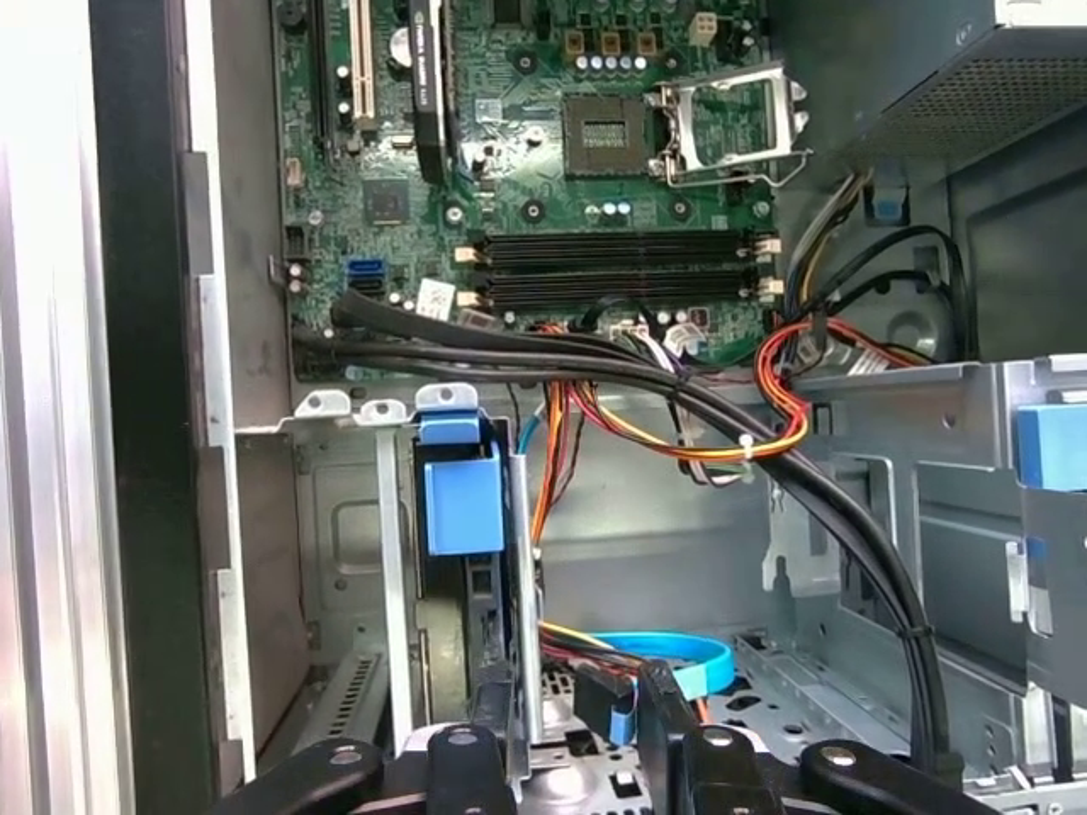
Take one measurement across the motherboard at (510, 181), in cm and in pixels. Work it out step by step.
Actual size ≈ 23.3 cm
Opposite edges: (282, 181), (756, 181)
Size in the image = 756 - 282 = 474 px
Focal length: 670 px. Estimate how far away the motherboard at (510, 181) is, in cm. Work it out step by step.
Distance from the camera = focal length × actual size / size in the image = 670 × 23.3 / 474 = 32.9 cm
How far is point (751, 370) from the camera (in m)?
0.351
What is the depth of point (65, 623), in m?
0.327
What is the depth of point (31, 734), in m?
0.326
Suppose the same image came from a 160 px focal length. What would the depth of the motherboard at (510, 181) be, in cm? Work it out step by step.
Distance from the camera = focal length × actual size / size in the image = 160 × 23.3 / 474 = 7.9 cm
